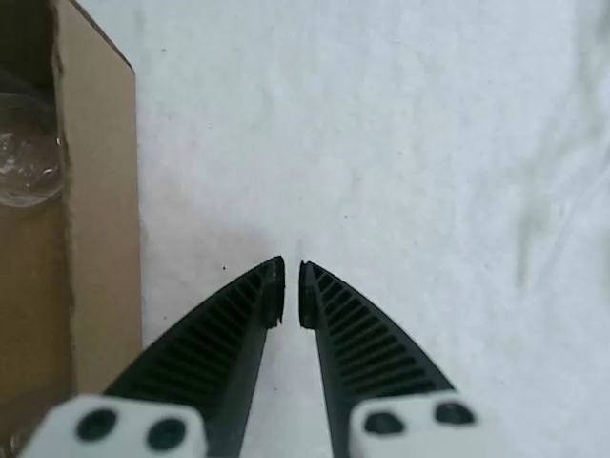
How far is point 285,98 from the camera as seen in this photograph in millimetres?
160

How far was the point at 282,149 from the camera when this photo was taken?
15.8 cm

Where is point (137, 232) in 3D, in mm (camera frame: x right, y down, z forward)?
(-62, 1, 151)

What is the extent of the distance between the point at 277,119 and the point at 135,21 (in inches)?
2.52

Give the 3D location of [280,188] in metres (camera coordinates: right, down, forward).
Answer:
(-0.012, -0.015, 0.157)

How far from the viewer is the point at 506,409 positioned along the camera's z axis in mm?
154

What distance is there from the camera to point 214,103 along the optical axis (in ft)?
0.519

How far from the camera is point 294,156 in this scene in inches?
6.22

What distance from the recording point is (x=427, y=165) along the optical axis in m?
0.160

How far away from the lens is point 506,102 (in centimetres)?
16.3

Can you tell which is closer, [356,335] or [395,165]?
[356,335]

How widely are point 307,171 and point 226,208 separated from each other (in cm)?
3.2

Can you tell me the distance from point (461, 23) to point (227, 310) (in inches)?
5.40

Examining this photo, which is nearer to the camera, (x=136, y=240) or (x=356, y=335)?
(x=356, y=335)

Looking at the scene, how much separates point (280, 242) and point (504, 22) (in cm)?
12.0

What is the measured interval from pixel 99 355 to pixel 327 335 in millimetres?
61

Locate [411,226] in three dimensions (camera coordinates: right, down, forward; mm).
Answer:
(36, -1, 157)

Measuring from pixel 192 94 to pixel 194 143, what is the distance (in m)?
0.018

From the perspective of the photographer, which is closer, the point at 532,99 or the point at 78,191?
the point at 78,191

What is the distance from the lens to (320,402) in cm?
15.4

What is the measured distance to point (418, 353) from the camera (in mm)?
95
